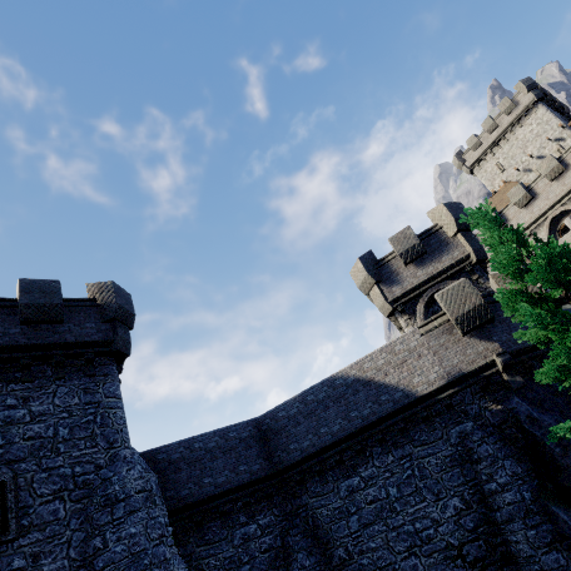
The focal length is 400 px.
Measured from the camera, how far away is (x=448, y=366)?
15075mm

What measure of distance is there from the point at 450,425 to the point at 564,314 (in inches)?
261

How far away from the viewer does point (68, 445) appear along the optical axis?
13.4 m

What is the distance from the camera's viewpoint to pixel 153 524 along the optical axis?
1265 cm

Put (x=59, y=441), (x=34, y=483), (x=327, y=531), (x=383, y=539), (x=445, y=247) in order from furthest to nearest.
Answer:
1. (x=445, y=247)
2. (x=327, y=531)
3. (x=383, y=539)
4. (x=59, y=441)
5. (x=34, y=483)

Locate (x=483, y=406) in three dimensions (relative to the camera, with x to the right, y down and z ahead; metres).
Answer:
(7.46, 4.57, 14.44)

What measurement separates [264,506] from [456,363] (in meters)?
9.86

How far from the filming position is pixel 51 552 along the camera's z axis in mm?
11374

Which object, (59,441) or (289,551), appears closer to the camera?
(59,441)

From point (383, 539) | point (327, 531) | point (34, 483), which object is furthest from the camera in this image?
point (327, 531)

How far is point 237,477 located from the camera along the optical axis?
16.3m

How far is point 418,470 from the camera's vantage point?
14.7 meters

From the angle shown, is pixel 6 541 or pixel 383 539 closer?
pixel 6 541

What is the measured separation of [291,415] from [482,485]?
26.0 ft

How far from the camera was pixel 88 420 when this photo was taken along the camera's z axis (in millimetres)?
14241

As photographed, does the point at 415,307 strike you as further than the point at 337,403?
Yes

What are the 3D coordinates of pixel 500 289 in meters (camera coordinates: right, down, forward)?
(6.12, 0.16, 11.16)

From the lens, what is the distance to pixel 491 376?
1468cm

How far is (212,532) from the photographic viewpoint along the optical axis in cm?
1529

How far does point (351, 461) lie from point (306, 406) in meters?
2.95

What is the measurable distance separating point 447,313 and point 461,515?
732 cm

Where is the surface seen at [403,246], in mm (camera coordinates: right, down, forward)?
(6451, -2066, 21699)

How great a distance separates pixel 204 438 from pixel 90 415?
481 cm
